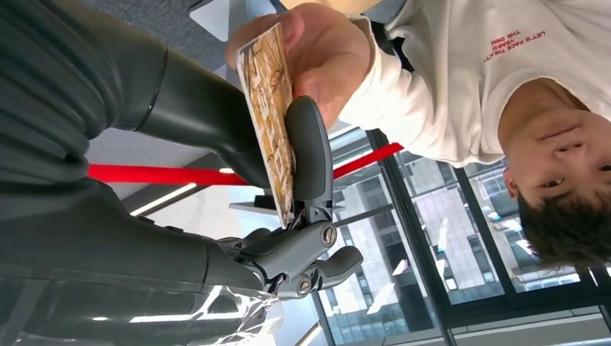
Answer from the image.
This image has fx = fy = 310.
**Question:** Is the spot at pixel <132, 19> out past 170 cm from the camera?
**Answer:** No

